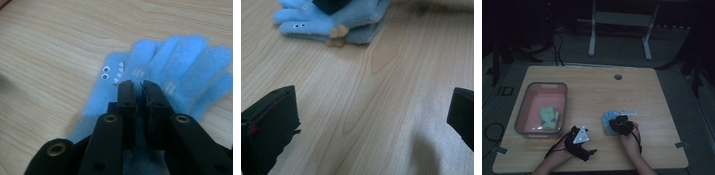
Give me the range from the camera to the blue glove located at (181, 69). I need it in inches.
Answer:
Approx. 4 inches
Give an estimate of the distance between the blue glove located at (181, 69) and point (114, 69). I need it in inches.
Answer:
Approx. 2 inches
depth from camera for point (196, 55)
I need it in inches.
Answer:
Approx. 4 inches
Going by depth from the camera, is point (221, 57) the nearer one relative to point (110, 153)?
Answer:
No
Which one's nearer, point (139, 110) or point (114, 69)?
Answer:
Point (139, 110)
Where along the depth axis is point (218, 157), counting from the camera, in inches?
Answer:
Approx. 2 inches
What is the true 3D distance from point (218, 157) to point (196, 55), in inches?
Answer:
Approx. 3 inches
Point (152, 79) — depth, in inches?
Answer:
Approx. 4 inches
